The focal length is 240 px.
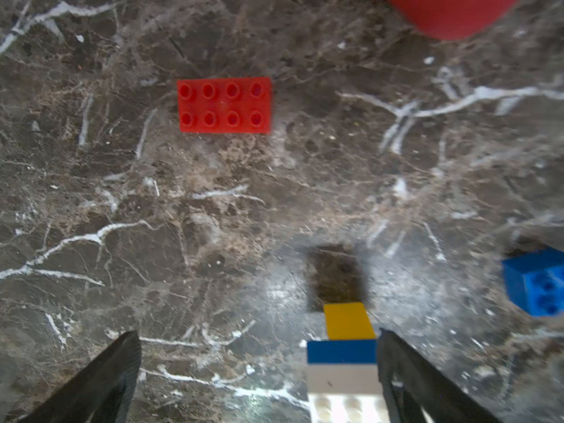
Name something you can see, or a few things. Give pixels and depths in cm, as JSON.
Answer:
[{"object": "half-built carrot", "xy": [343, 351], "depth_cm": 15.9}, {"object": "red brick", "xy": [224, 105], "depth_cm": 15.5}]

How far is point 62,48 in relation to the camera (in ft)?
0.552

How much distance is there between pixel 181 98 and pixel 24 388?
1.315ft

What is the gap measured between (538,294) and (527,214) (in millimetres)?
49

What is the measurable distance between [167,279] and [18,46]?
0.710ft

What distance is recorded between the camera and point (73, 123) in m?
0.182

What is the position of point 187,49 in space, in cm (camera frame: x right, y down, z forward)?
(-6.9, -10.9, 16.5)

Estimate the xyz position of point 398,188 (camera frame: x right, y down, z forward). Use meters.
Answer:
(0.083, -0.016, 0.181)

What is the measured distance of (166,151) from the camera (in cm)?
18.4

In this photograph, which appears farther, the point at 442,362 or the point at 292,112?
the point at 442,362

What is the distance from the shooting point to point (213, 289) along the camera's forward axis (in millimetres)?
212

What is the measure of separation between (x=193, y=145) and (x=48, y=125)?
0.435ft

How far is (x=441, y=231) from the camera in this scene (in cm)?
18.7

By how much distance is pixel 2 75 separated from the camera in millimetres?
175

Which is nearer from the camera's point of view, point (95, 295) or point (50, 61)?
point (50, 61)

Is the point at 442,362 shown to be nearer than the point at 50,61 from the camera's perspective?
No

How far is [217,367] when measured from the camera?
234mm

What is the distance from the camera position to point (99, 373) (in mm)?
65
